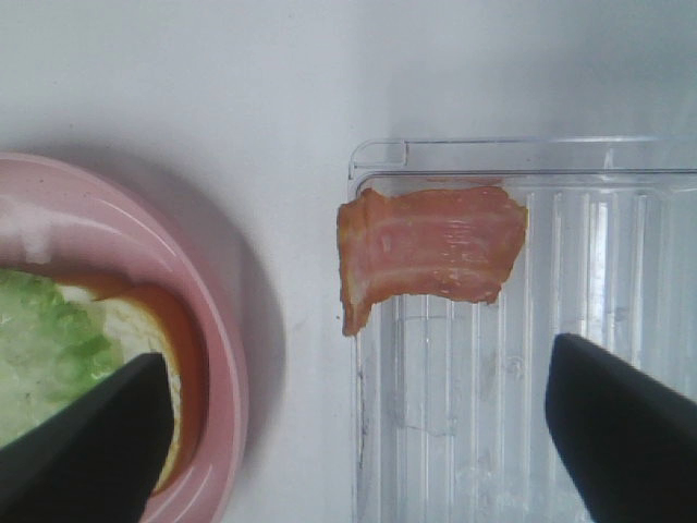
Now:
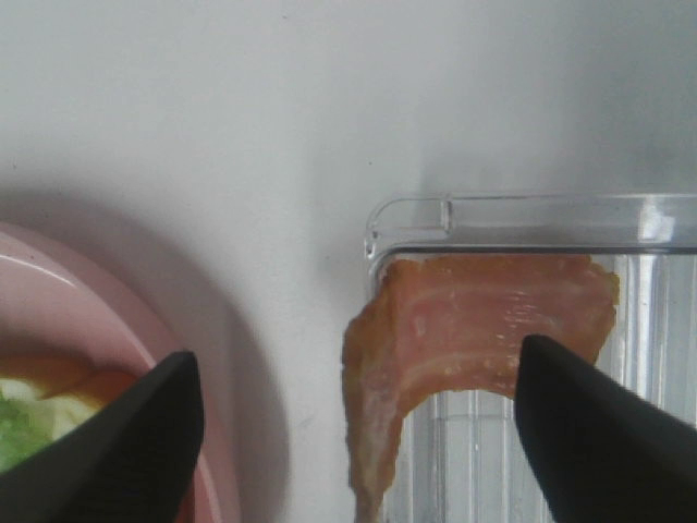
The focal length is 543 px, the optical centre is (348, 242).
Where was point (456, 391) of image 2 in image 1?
[413, 295]
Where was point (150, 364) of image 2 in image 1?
[180, 278]
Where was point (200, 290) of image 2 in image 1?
[218, 223]
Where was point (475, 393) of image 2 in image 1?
[426, 299]
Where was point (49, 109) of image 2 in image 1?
[99, 79]
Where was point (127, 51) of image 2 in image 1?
[164, 36]
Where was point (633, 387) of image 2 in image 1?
[540, 290]
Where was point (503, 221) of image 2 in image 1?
[448, 171]
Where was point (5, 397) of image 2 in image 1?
[66, 300]
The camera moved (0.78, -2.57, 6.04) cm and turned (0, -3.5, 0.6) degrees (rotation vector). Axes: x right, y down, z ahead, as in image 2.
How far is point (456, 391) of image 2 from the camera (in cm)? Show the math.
Same point in image 1: (413, 295)
Lens distortion: small
Corrected for the turn = (413, 295) rotated by (0, 3.5, -0.6) degrees = (447, 295)
Disparity in y = 295 - 391 = -96 px
Pixels from centre = 295 - 242 = 53 px
Depth = (focal length * move down - pixels from centre * move ahead) / disparity = (543 * (-2.57) - 53 * 6.04) / (-96) = (-1395.51 - 320.12) / (-96) = -1715.63 / (-96) = 17.9 cm
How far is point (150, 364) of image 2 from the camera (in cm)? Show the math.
Same point in image 1: (180, 278)
Lens distortion: small
Corrected for the turn = (180, 278) rotated by (0, 3.5, -0.6) degrees = (216, 279)
Disparity in y = 279 - 364 = -85 px
Pixels from centre = 279 - 242 = 37 px
Depth = (focal length * move down - pixels from centre * move ahead) / disparity = (543 * (-2.57) - 37 * 6.04) / (-85) = (-1395.51 - 223.48) / (-85) = -1618.99 / (-85) = 19.0 cm
